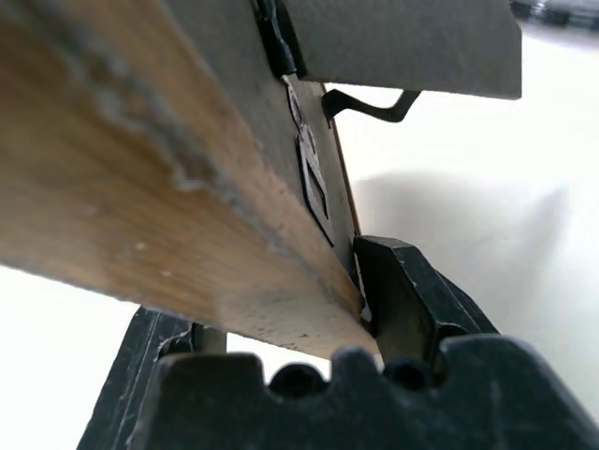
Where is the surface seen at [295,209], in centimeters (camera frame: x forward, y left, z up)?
(6.4, 0.0, 0.3)

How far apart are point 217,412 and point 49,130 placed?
3.9cm

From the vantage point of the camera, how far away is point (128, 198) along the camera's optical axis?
0.141 ft

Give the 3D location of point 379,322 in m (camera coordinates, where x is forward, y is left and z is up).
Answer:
(0.086, -0.020, -0.023)

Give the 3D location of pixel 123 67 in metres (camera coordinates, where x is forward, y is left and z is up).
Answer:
(0.034, 0.016, 0.014)

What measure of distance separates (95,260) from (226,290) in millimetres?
21

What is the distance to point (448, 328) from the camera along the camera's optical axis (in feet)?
0.213

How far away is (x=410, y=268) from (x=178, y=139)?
0.176 feet

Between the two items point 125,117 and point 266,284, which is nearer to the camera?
point 125,117

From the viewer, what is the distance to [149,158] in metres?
0.040

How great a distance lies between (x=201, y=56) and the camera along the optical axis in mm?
45

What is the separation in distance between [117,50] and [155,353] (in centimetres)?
5.1

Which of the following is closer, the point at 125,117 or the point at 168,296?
the point at 125,117

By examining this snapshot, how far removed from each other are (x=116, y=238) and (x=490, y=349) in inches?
2.36

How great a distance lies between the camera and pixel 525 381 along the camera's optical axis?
0.183 ft

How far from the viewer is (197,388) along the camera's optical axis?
0.052 meters

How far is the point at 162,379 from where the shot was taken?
0.176 ft

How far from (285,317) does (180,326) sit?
0.065 ft

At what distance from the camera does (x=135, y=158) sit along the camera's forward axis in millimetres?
40

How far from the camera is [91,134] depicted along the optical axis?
37 mm
